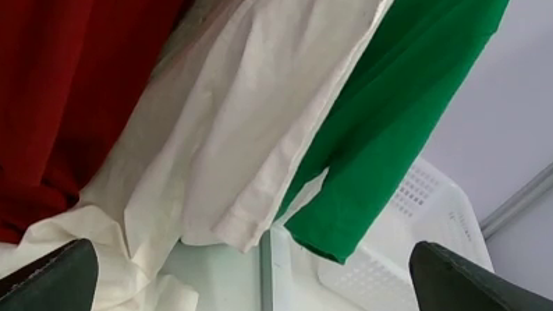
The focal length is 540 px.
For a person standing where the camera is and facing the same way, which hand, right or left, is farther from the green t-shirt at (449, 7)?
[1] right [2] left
2

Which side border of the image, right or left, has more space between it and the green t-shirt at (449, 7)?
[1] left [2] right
1

